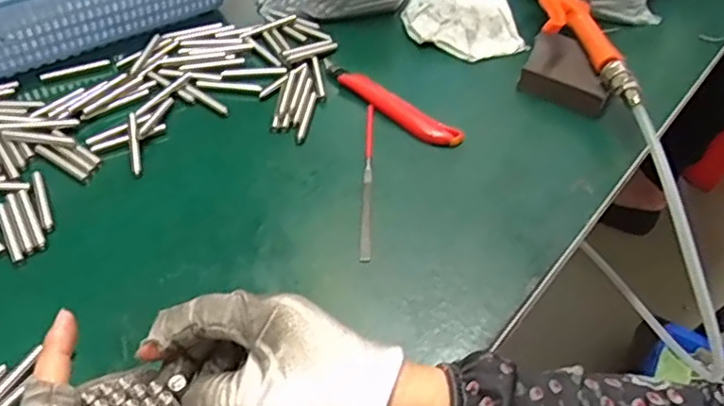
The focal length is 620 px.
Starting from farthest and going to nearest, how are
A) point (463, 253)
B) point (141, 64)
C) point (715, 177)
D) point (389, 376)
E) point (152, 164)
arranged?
point (715, 177) > point (141, 64) > point (152, 164) > point (463, 253) > point (389, 376)

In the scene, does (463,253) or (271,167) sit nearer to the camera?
(463,253)

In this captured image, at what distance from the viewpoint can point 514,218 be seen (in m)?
0.475

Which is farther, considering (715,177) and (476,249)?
(715,177)

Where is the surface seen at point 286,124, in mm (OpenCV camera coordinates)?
(-64, -68, 522)

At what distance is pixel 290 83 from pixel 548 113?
0.238 m

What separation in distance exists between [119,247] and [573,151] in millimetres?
369

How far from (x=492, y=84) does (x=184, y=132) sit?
11.22 inches

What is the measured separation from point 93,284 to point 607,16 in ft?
1.886

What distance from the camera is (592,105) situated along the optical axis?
54.9 centimetres

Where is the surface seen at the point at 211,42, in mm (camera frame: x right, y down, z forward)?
(-147, -158, 596)

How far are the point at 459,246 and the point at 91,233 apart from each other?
0.264 meters

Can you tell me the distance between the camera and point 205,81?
55.7 cm

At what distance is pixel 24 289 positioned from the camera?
1.364 feet

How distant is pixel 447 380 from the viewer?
0.310 m

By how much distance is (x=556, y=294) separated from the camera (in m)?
0.921

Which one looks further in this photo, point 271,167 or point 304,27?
point 304,27

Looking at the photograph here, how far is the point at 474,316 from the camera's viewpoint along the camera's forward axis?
410 mm

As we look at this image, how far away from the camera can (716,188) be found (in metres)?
1.582

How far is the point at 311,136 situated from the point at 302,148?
0.055 ft

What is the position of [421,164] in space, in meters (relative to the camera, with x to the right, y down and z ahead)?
(0.049, -0.032, 0.506)

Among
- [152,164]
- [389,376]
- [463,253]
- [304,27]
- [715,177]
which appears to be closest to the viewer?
[389,376]

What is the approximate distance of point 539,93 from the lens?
57.8 cm
